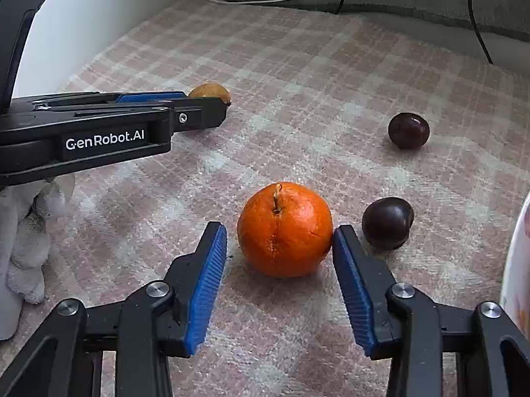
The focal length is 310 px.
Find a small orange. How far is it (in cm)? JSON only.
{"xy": [284, 230], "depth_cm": 11.3}
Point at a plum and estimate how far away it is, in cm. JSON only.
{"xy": [388, 223], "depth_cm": 12.3}
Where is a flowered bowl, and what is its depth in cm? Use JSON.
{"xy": [523, 238], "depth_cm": 9.0}
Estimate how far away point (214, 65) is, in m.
0.256
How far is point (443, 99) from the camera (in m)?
0.193
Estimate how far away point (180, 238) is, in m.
0.150
